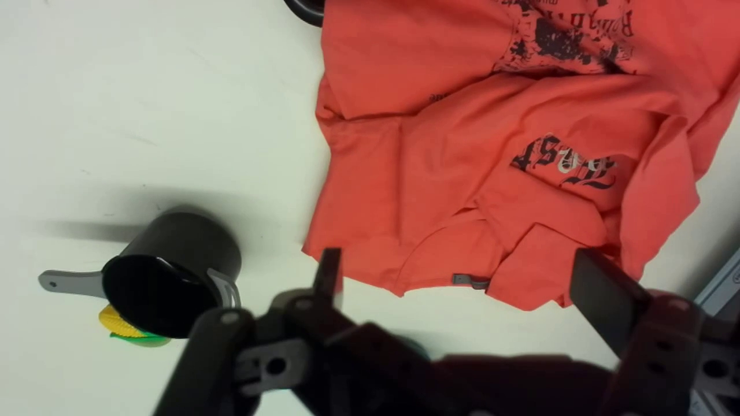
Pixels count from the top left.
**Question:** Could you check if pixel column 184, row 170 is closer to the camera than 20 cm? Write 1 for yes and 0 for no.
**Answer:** 0

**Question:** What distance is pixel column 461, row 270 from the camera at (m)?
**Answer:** 0.481 m

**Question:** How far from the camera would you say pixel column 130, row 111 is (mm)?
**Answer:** 395 mm

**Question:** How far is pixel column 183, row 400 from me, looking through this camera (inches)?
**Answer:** 3.2 in

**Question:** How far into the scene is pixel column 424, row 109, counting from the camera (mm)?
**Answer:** 370 mm

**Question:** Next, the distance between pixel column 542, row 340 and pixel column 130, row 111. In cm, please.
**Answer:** 54.9 cm

